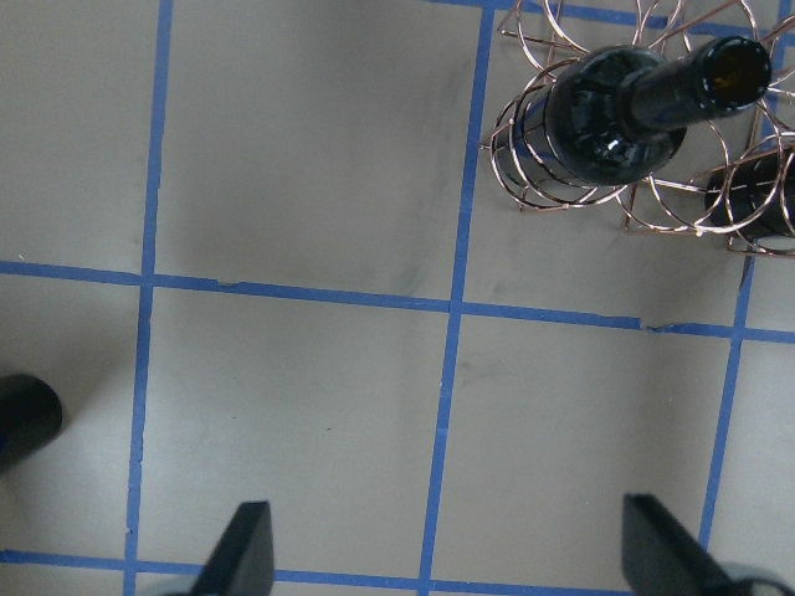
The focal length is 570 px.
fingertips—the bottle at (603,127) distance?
19.5 cm
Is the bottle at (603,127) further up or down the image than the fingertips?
up
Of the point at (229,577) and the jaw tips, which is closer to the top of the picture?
the jaw tips
